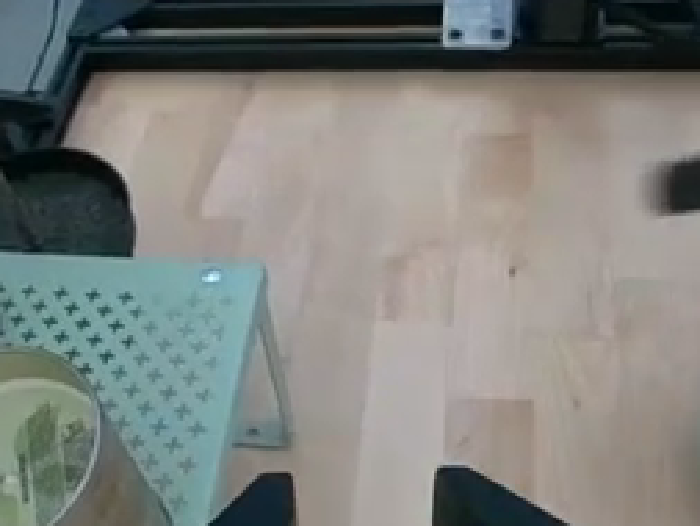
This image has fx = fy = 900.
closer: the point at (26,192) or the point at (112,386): the point at (112,386)
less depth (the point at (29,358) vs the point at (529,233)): the point at (29,358)
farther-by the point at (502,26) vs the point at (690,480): 22.0 centimetres
